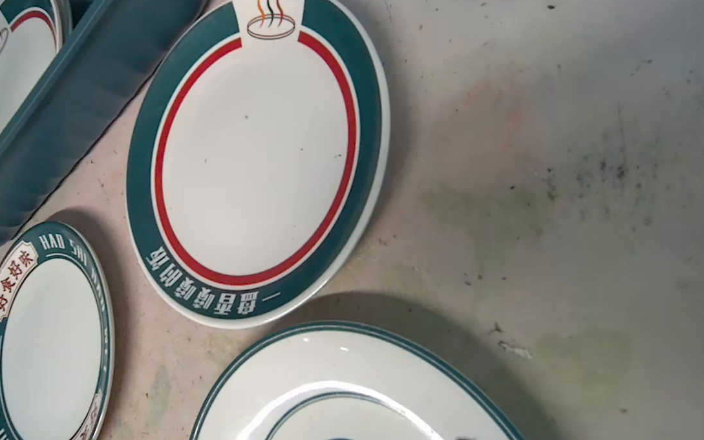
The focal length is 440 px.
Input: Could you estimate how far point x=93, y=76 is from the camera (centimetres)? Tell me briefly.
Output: Seen from the camera, point x=93, y=76 lies at a depth of 26 cm.
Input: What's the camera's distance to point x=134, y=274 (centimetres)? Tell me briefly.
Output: The distance between the lens and point x=134, y=274 is 28 cm.
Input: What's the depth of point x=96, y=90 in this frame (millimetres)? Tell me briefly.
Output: The depth of point x=96, y=90 is 271 mm.
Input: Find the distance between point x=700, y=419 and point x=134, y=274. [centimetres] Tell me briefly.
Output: The distance from point x=700, y=419 to point x=134, y=274 is 29 cm.
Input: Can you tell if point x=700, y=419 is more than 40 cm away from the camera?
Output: no
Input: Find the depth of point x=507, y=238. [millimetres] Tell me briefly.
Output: The camera sees point x=507, y=238 at a depth of 196 mm.
